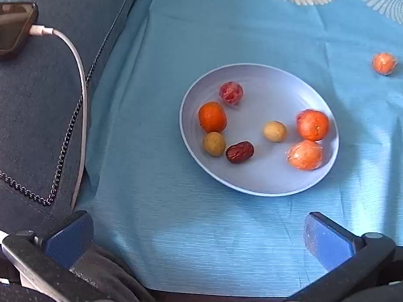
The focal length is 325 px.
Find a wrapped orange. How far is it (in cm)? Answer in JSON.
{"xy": [304, 155], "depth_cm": 34.7}
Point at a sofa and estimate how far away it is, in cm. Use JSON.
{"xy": [6, 89], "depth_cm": 23.7}
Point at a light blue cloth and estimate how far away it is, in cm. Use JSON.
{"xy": [384, 158], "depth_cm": 36.9}
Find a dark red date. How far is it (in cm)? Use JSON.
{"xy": [240, 152], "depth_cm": 35.4}
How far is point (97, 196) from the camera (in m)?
0.31
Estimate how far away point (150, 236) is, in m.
0.31
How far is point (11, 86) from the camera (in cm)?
24.1
